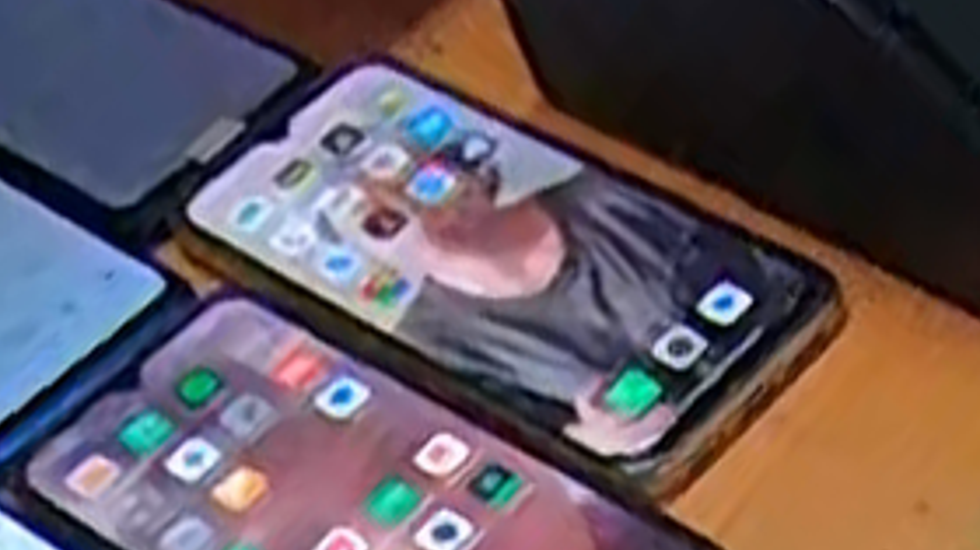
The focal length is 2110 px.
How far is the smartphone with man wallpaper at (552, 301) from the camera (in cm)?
52.8
